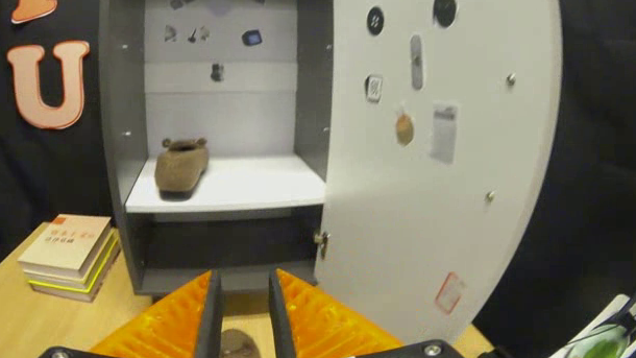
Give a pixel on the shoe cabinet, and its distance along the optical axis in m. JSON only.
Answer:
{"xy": [217, 77], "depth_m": 0.639}

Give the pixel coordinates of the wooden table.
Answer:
[3,338]

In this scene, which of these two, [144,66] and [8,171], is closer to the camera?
[144,66]

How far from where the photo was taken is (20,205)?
831mm

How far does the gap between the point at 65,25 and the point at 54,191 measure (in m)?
0.617

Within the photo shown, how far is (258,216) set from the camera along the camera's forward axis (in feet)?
2.588

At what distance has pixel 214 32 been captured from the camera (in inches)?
23.77

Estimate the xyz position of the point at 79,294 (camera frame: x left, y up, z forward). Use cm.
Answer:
(46.2, -29.9, 54.3)

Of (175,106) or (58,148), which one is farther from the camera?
(58,148)

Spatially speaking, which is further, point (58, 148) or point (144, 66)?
point (58, 148)

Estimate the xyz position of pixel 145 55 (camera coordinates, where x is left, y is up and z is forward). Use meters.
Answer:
(0.337, 0.278, 0.573)

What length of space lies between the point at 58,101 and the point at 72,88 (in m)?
0.069

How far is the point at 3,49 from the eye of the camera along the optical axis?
0.655 meters

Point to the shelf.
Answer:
[243,187]

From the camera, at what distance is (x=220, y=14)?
1.946 ft

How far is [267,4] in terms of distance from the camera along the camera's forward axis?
61.6 centimetres

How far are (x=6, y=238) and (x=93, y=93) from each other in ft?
2.347

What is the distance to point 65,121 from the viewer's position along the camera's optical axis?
806 mm

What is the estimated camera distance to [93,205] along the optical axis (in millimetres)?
918

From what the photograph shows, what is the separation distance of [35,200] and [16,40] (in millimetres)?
625
